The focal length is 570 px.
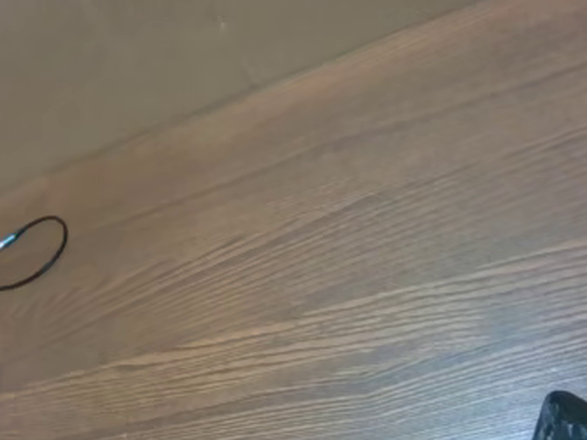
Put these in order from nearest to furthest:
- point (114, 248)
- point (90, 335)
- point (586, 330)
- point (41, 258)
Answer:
point (586, 330)
point (90, 335)
point (114, 248)
point (41, 258)

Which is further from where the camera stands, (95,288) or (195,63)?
(195,63)

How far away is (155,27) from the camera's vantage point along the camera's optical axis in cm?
72.8

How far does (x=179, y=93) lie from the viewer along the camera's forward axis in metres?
0.811

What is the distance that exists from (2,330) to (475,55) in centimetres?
69.1

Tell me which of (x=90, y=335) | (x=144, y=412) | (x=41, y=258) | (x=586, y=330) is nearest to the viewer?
(x=586, y=330)

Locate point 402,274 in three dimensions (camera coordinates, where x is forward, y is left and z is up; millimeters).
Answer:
(553, -103, -52)

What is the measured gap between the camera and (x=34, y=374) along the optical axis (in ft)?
2.177

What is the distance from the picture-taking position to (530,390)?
1.487 ft

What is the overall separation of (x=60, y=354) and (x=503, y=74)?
23.94 inches

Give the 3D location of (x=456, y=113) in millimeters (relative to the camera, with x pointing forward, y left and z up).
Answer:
(641, -180, 119)

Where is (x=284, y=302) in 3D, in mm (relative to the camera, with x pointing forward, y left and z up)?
(586, 10, -84)

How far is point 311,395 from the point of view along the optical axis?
51.8 centimetres

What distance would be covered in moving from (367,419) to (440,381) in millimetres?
70

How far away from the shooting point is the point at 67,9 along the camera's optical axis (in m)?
0.697

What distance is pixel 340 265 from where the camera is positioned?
23.08 inches

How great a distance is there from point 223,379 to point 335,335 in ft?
0.396

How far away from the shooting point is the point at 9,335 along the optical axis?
0.718 m

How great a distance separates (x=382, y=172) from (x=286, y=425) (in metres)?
0.286

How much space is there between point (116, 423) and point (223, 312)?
15.7 cm

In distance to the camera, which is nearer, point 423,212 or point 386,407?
point 386,407

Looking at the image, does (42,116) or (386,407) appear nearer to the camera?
(386,407)

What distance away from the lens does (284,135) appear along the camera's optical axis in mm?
732
